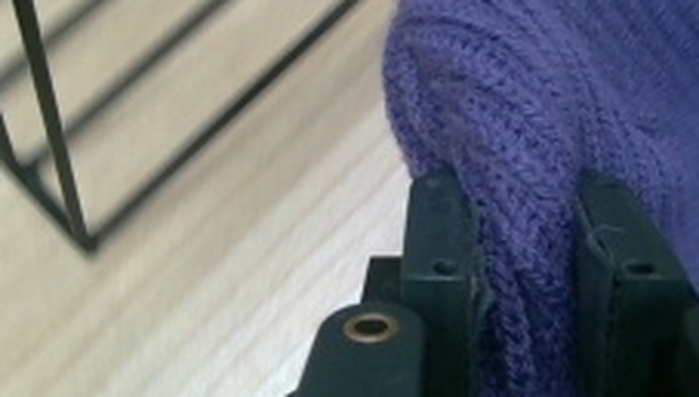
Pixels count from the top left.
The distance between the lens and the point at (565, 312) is 3.5in.
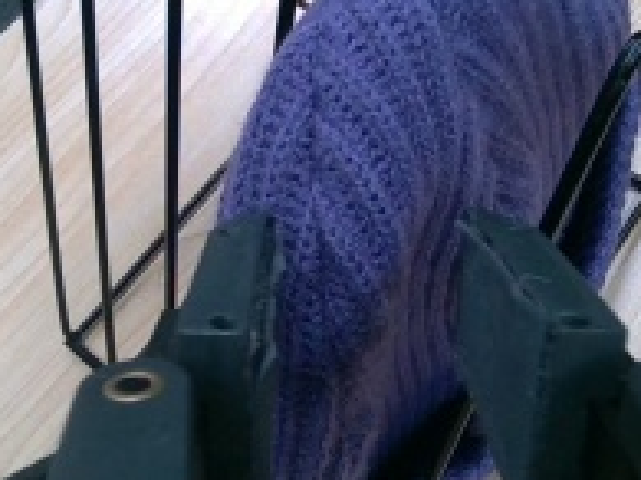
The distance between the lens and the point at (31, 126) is 14.0in.
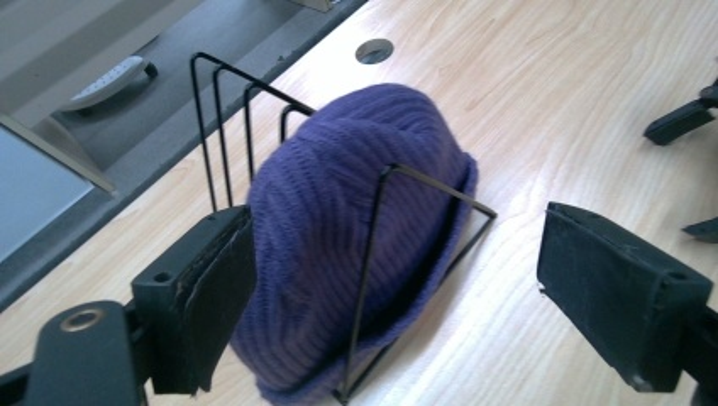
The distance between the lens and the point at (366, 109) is 6.8in.
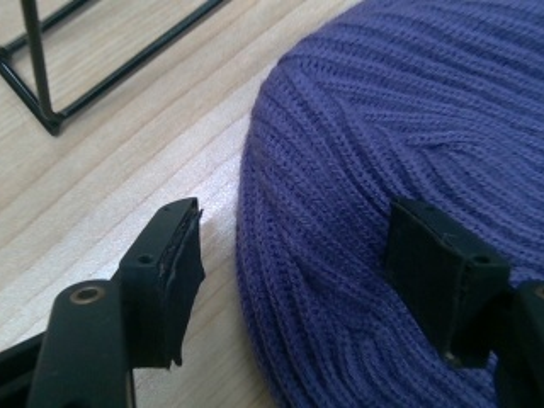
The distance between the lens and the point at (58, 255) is 4.7in.
